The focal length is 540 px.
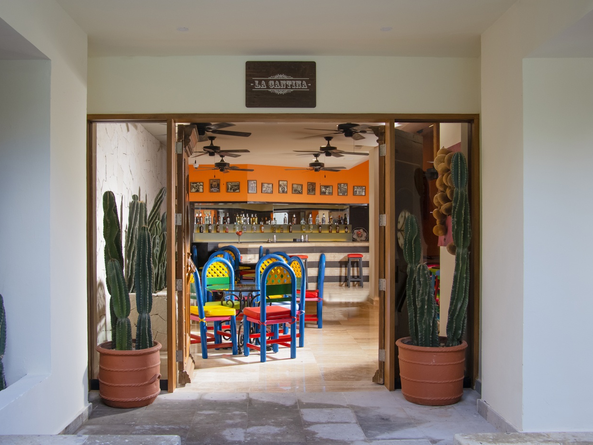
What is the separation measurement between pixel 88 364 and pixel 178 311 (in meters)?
0.79

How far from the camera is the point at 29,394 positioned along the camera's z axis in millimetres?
2741

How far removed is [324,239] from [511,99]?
9928mm

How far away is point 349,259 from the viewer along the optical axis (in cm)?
1034

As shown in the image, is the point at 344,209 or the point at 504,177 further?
the point at 344,209

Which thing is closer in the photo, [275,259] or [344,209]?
[275,259]

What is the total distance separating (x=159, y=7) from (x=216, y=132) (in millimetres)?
3468

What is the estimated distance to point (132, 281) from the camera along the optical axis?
473 cm

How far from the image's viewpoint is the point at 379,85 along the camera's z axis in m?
4.17

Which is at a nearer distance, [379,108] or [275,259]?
[379,108]

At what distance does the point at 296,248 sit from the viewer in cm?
1027

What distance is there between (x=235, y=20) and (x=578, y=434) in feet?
9.93

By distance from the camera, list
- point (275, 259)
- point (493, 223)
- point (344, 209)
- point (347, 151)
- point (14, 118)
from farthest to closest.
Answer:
point (344, 209), point (347, 151), point (275, 259), point (493, 223), point (14, 118)

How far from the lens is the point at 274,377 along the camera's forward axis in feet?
15.3

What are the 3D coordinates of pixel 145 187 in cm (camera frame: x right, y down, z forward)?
(-210, -49, 744)

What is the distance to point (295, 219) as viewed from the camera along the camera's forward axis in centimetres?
1317

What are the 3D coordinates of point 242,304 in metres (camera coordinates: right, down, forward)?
(-0.60, 0.90, 5.92)

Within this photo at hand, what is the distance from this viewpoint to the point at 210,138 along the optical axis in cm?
794

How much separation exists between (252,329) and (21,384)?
3.69 metres

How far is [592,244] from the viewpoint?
3089 mm

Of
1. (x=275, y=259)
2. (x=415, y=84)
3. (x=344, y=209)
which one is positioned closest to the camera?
(x=415, y=84)

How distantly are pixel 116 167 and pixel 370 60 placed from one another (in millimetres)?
3038

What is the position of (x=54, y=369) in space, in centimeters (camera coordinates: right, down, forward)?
(-139, 84, 305)
